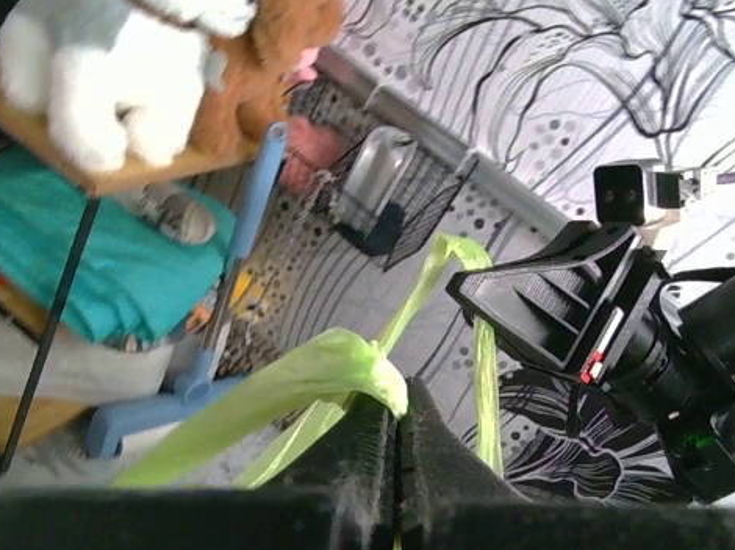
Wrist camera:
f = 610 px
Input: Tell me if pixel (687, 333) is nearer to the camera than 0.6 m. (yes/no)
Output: yes
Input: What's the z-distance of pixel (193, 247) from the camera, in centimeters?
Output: 66.7 cm
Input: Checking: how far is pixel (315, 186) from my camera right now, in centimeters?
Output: 75.0 cm
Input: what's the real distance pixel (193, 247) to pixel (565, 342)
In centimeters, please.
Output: 47.1 cm
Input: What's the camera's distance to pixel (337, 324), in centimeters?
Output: 101.8 cm
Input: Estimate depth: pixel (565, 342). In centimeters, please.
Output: 29.7 cm
